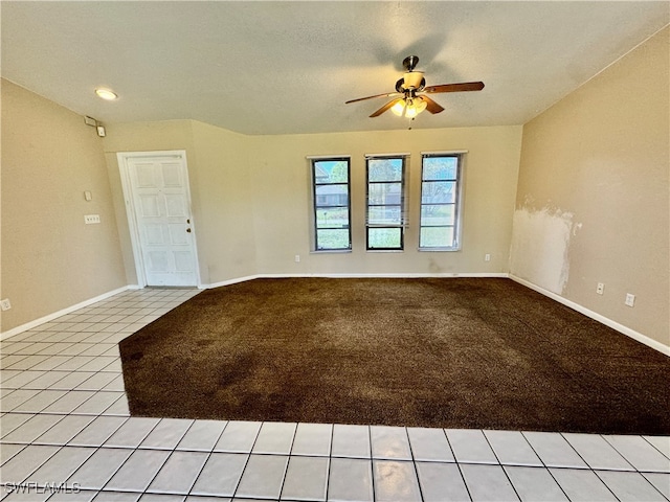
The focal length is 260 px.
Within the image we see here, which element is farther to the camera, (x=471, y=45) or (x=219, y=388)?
(x=471, y=45)

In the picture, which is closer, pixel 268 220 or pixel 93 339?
pixel 93 339

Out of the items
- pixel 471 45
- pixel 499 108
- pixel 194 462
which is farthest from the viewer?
pixel 499 108

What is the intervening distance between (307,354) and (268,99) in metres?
2.99

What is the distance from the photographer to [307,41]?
2258mm

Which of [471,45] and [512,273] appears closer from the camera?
[471,45]

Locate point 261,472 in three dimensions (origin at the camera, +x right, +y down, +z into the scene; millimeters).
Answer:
(-350, 1051, 1222)

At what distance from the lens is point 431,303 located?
10.7ft

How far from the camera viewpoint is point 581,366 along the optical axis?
1.96m

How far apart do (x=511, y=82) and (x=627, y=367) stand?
2.93 metres

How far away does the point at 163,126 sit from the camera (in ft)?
11.9

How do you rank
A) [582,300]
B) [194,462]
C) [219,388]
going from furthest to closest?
1. [582,300]
2. [219,388]
3. [194,462]

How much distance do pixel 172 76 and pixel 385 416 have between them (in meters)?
3.66

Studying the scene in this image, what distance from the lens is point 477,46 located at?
2334 millimetres

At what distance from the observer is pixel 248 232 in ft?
14.6

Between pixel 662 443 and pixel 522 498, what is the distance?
935 millimetres

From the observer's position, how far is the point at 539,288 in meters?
3.57

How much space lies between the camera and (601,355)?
2.10 meters

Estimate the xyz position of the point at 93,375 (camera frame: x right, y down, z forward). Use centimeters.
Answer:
(-182, 94, 194)

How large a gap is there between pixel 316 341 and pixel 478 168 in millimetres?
3656

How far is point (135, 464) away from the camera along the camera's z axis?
4.16 ft

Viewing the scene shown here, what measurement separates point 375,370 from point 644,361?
82.6 inches

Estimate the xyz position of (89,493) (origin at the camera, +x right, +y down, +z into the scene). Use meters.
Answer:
(-1.09, 1.07, 1.14)
